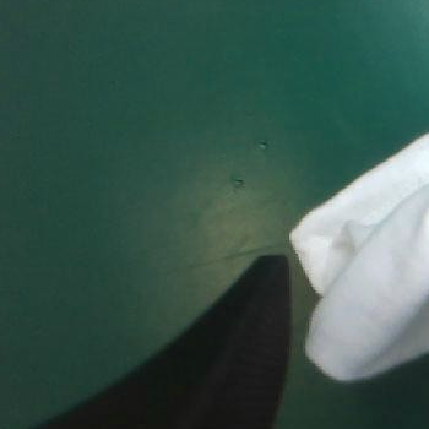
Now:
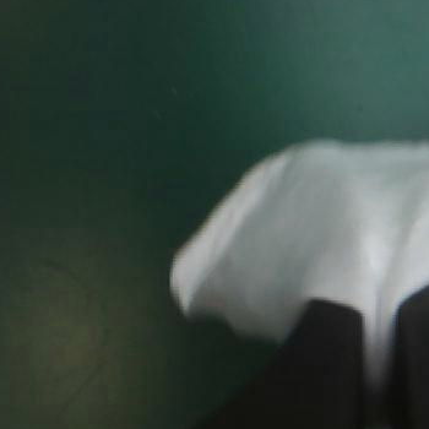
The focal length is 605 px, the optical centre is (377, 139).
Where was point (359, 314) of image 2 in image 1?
on the gripper
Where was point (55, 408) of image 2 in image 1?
out of view
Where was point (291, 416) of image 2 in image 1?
on the gripper
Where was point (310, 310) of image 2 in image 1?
on the gripper
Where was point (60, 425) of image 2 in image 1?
out of view
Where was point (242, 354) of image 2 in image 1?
out of view
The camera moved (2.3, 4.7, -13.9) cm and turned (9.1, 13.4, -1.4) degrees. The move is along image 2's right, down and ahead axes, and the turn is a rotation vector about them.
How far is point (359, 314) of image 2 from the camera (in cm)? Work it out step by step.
Same point in image 1: it moves with the camera, so can't triangulate
Depth: about 9.3 cm
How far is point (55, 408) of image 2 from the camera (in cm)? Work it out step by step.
Same point in image 1: out of view, so can't triangulate
Depth: about 28.8 cm
